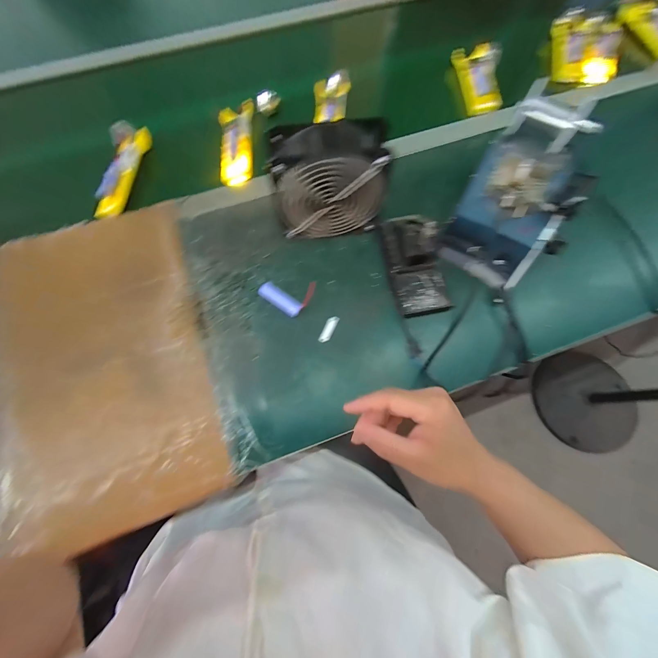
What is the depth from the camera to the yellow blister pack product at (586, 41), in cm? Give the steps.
Opposite edges: (582, 6), (582, 86)
Real size across the line of sight ≈ 15.6 cm
Size in pixels = 86 - 6 = 80 px
Focal length ≈ 290 px
Depth = focal length · real size / size in pixels = 290 · 15.6 / 80 = 56.5 cm
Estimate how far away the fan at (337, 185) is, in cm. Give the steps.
Opposite edges: (268, 161), (392, 161)
Real size across the line of sight ≈ 17.1 cm
Size in pixels = 392 - 268 = 124 px
Depth = focal length · real size / size in pixels = 290 · 17.1 / 124 = 40.0 cm
